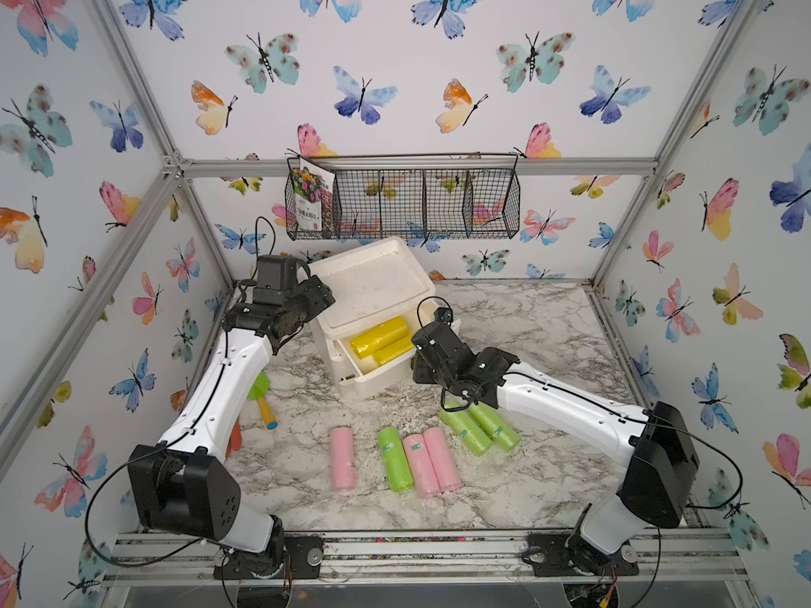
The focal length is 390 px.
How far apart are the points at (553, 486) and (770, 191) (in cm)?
69.1
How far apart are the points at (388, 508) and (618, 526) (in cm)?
43.3
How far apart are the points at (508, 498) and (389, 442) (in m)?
0.281
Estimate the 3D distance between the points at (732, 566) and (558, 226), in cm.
85.2
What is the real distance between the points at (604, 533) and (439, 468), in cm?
32.6
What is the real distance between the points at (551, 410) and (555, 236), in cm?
78.4
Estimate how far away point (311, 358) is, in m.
1.055
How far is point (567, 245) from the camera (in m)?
1.161
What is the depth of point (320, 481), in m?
0.848
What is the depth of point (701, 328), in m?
0.853
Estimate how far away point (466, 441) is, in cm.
87.7
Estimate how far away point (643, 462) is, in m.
0.418
